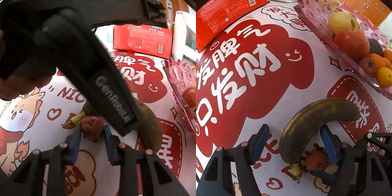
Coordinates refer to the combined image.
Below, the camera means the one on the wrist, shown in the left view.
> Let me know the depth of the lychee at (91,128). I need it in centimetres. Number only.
10.5
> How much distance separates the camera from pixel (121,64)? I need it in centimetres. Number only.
27.0
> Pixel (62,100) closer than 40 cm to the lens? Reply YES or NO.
YES
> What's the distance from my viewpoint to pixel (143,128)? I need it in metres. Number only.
0.105
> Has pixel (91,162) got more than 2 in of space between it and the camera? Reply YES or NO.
YES
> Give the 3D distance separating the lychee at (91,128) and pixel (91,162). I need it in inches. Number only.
1.9
